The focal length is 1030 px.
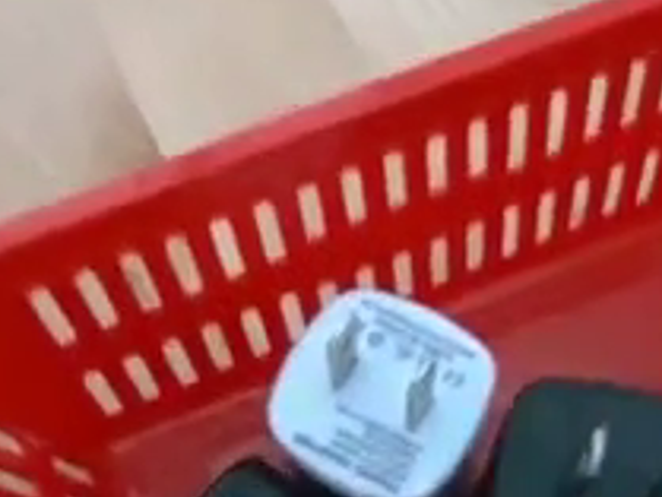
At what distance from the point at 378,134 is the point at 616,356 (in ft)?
0.212

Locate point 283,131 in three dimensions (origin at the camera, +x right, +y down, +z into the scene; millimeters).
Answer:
(-6, -15, 136)

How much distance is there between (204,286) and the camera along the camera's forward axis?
0.149m

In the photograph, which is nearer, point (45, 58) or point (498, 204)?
point (498, 204)

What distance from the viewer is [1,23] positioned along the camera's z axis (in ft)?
0.707

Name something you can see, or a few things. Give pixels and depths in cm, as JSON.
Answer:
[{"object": "white round plug", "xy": [381, 406], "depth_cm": 13.4}, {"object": "black plug", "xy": [606, 485], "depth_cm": 12.6}]

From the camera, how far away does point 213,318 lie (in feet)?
0.510

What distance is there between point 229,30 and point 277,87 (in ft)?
0.055

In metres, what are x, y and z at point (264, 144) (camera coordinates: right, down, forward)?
(-0.008, -0.013, 0.135)

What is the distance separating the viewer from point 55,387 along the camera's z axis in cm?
15.1

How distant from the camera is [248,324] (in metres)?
0.159

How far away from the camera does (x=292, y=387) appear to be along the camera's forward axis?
138 mm

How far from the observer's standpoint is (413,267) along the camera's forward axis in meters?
0.166

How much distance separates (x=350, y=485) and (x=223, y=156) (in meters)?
0.045

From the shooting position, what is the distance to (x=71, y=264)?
0.445 ft

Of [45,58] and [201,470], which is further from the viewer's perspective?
[45,58]
